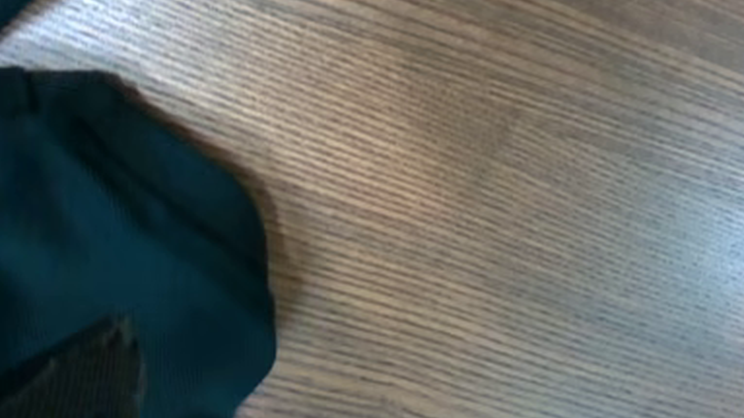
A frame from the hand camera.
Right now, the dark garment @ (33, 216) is 0.100 meters from the gripper tips.
